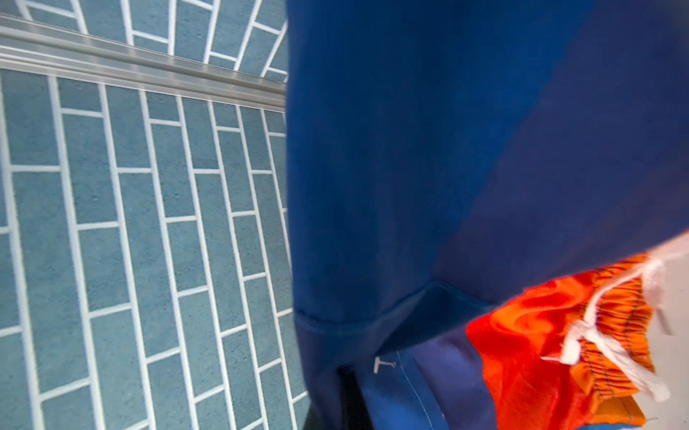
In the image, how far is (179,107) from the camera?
1.150 feet

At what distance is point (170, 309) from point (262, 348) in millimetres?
137

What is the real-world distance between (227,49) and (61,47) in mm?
165

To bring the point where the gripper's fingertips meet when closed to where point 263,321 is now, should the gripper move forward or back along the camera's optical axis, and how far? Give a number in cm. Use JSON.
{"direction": "forward", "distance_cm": 28.3}

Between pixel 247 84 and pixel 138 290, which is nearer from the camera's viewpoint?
pixel 138 290

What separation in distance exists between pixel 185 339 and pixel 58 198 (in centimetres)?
21.2

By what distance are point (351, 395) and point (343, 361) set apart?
0.060 ft

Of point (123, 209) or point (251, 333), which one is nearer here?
point (123, 209)

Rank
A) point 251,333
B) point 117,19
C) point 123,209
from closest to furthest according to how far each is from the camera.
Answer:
point 117,19 < point 123,209 < point 251,333

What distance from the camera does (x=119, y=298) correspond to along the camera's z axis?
290mm

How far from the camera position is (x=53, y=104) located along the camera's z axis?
0.280 m

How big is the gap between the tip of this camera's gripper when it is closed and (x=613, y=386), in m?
0.255

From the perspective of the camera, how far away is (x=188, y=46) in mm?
302

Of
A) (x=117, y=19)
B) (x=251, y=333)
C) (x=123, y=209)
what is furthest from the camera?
(x=251, y=333)

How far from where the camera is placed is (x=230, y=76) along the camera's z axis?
0.358 meters

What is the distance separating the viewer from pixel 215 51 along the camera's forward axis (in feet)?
1.039

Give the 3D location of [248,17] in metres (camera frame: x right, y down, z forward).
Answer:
(-0.104, -0.241, 0.288)

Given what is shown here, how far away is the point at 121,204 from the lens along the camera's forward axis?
30.7cm

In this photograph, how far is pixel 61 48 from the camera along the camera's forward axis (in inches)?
10.11

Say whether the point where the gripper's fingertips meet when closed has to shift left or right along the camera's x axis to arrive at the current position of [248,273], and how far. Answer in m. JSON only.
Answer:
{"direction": "left", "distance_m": 0.136}

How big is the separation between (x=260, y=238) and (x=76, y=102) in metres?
0.266

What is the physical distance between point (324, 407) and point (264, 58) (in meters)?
0.409

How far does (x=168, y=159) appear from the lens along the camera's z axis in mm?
341

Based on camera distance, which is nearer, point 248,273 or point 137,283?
point 137,283

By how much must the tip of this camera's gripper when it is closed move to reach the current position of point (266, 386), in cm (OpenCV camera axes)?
(-10.4, 16.5, 26.8)

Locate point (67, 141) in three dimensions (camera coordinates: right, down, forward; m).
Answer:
(-0.316, -0.102, 0.284)

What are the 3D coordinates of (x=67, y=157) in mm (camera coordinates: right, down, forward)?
(-317, -84, 284)
